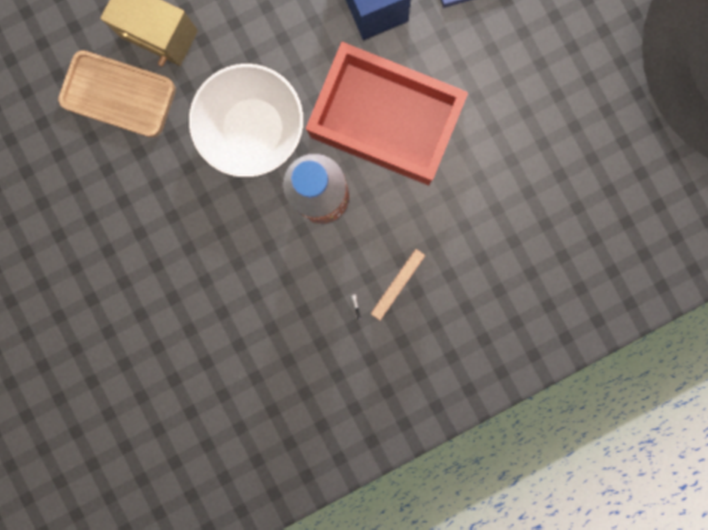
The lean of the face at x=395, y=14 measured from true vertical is 0 degrees.
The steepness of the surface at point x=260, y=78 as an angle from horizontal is 62 degrees.
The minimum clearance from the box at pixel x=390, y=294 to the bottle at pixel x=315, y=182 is 8.1 cm.
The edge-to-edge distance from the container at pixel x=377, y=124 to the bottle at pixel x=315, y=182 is 2.5 cm.
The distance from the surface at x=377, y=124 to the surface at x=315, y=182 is 17.4 cm.
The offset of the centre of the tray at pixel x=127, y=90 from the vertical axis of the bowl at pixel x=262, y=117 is 14.4 cm.
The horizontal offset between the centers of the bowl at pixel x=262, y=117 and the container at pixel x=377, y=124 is 13.9 cm.
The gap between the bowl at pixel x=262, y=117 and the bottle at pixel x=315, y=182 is 1.9 cm.
